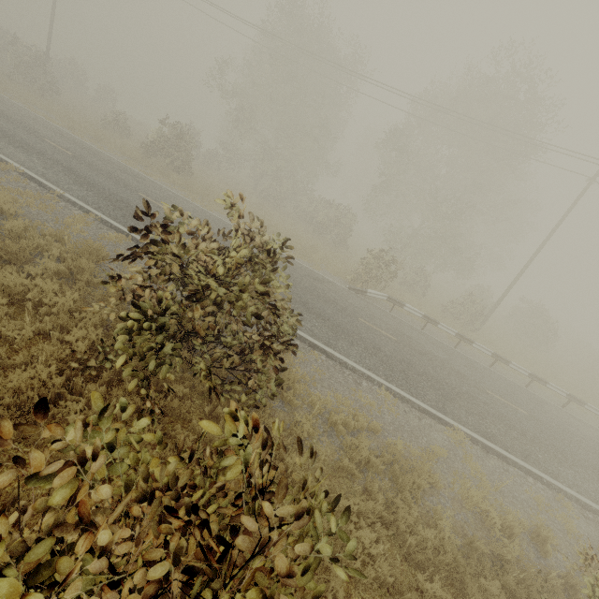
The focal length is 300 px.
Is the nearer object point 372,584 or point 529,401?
point 372,584

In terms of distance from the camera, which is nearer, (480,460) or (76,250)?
(76,250)

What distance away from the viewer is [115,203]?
11.8 m

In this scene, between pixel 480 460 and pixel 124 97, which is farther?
pixel 124 97

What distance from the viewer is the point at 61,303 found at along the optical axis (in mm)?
5918

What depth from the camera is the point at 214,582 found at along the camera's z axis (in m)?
1.26

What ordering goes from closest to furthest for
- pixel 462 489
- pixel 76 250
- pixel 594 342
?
pixel 462 489 < pixel 76 250 < pixel 594 342

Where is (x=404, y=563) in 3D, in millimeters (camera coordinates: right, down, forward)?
(1778, 4466, 5059)

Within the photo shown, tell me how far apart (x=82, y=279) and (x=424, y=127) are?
90.2ft

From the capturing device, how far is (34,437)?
3.99 metres

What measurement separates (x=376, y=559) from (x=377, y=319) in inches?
389

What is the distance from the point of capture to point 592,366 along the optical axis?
84.4 feet

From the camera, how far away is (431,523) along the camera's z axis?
5863 millimetres

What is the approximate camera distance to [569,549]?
22.4 ft

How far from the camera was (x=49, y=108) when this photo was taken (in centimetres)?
2191

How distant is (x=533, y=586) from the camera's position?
509 cm

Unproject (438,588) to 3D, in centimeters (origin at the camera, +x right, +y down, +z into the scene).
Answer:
(200, 415, 430)

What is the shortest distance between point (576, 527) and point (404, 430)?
486 centimetres

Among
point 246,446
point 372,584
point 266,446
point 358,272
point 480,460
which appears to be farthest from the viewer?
point 358,272

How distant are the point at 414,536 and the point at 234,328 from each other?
4.72m

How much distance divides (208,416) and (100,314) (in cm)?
340

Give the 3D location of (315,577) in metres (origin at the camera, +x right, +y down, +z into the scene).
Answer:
(0.22, 3.76, 4.04)
